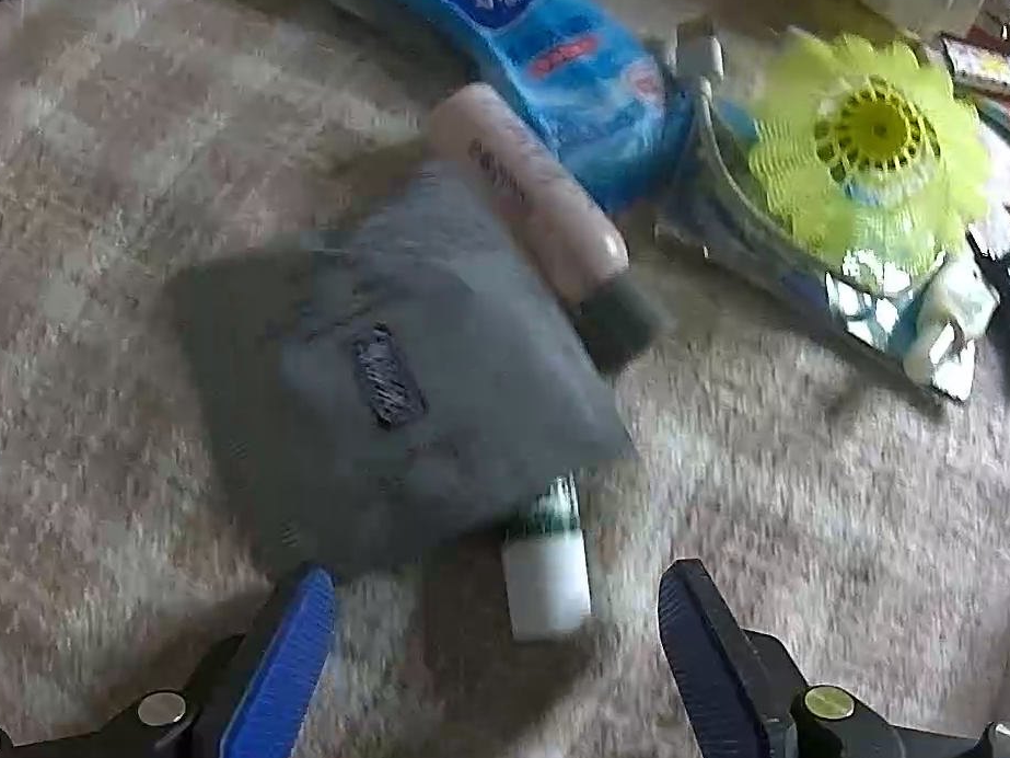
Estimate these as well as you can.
**Question:** Next, the distance between the green-and-white marker at pixel (549, 574) and the blue tissue pack at pixel (511, 4). In centimeters, please. Reply in plain English.
**Answer:** 14.4 cm

**Question:** The pink tube at pixel (533, 191) from the grey pouch at pixel (380, 388), distance in centimeters? Reply in plain English.
**Answer:** About 5.0 cm, straight-line.

**Question:** Width across the green-and-white marker, please. In centimeters, please. Reply in plain English.
**Answer:** My estimate is 1.5 cm.

**Question:** Which has more distance from the camera: the blue tissue pack or the green-and-white marker? Reply in plain English.
**Answer:** The blue tissue pack is the farther one.

